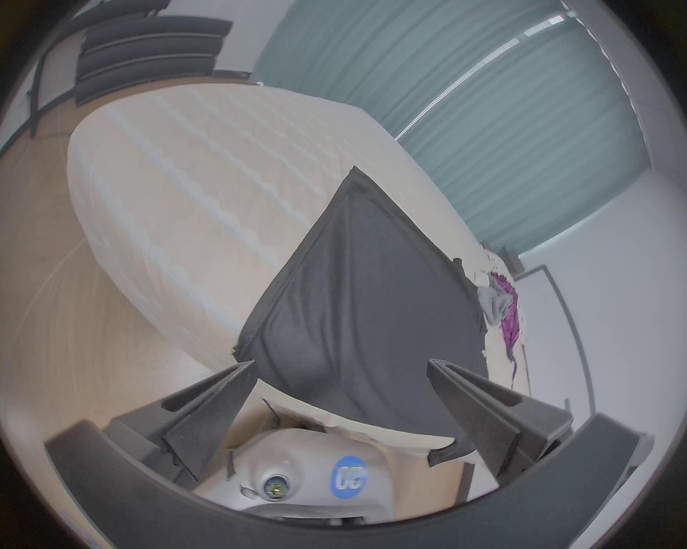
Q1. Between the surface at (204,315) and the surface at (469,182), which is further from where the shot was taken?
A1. The surface at (469,182).

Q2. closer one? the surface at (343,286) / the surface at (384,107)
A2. The surface at (343,286).

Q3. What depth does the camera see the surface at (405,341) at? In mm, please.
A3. 258 mm.

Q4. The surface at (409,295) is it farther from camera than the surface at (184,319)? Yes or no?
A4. Yes.

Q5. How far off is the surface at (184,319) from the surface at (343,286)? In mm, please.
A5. 179 mm.

